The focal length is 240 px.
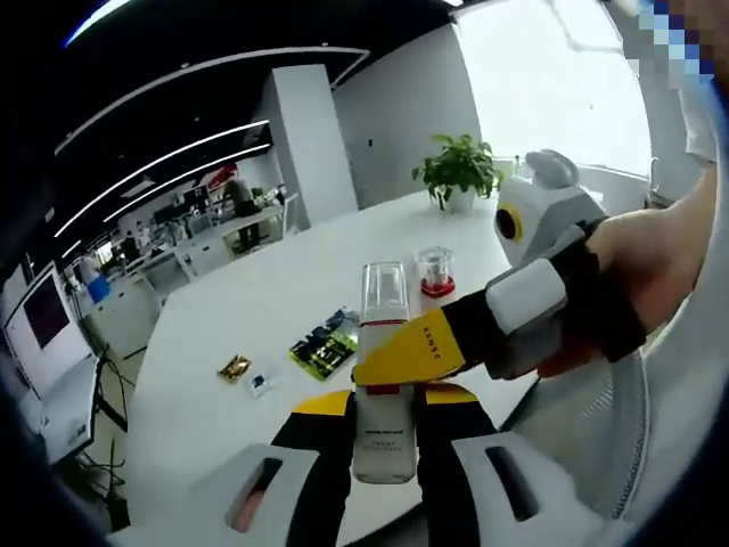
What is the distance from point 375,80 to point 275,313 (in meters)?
3.446

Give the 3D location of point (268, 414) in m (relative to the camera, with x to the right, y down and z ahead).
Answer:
(-0.153, 0.214, 0.297)

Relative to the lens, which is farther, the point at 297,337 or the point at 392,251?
the point at 392,251

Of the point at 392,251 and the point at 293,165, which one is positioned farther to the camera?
the point at 293,165

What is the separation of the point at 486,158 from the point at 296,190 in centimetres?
248.6

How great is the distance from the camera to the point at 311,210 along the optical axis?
289.0 cm

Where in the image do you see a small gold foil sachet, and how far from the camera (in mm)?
[235, 367], 396 mm

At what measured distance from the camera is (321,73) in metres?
2.297

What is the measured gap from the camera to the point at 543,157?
0.380 ft

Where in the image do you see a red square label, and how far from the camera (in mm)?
(383,390), 98 mm

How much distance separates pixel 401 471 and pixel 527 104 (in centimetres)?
258.3

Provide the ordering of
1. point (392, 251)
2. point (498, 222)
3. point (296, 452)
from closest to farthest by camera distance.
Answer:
point (296, 452), point (498, 222), point (392, 251)

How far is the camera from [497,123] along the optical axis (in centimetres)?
181.1

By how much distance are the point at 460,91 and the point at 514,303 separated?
9.071 feet

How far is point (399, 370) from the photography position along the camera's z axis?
0.093 m

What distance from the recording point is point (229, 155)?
4842 mm

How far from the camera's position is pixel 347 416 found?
3.30 inches

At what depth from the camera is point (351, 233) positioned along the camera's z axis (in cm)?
102.4

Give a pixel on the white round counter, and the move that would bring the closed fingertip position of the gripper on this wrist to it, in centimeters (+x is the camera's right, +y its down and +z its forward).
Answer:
[228,342], offset (-32.8, 11.2, 35.6)

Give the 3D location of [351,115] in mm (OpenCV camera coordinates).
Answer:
(-283, -2527, 3268)
